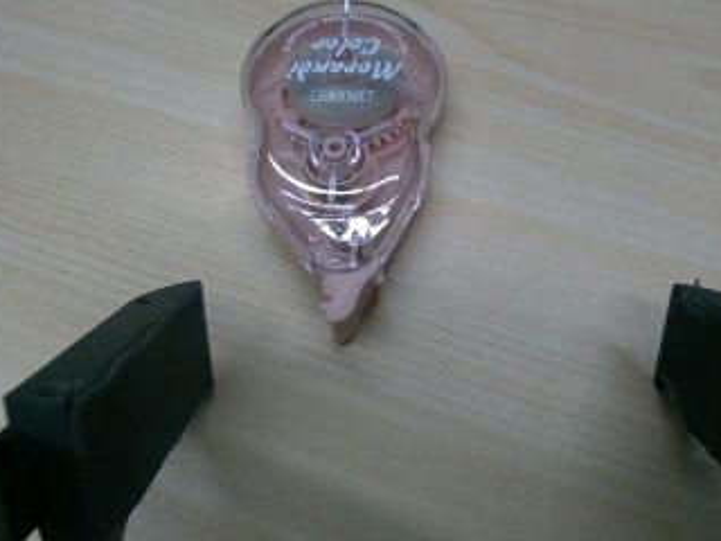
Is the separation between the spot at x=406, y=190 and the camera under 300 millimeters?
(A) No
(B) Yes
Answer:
(B)
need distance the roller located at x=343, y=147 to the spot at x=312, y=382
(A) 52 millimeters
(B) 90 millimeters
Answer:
(A)
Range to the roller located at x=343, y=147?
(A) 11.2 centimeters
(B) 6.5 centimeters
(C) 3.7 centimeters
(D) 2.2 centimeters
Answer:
(A)
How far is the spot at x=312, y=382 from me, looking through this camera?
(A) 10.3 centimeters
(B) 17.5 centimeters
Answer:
(A)
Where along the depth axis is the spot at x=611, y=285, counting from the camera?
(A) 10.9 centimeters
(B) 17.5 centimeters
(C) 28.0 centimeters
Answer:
(A)
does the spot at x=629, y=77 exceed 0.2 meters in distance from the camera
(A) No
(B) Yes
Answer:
(A)
